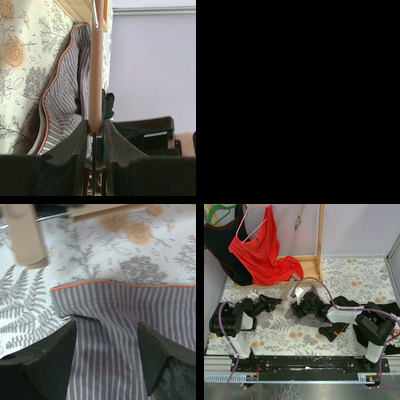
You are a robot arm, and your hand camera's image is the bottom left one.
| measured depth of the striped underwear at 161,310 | 21.0 centimeters |
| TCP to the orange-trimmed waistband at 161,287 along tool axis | 7.0 centimeters |
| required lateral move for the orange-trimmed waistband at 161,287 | right |
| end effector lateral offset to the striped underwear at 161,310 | 6.5 centimeters right |
